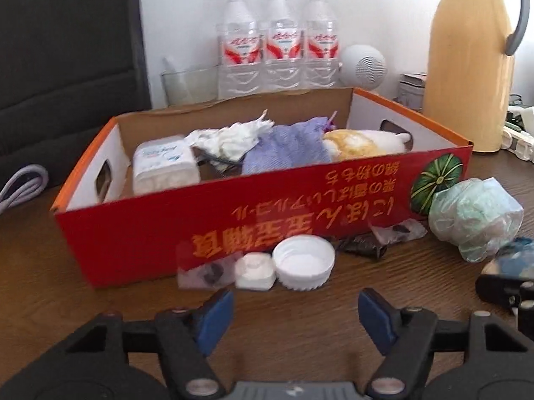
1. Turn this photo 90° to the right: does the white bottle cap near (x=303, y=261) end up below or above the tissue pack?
below
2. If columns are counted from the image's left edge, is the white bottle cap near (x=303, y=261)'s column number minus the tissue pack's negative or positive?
positive
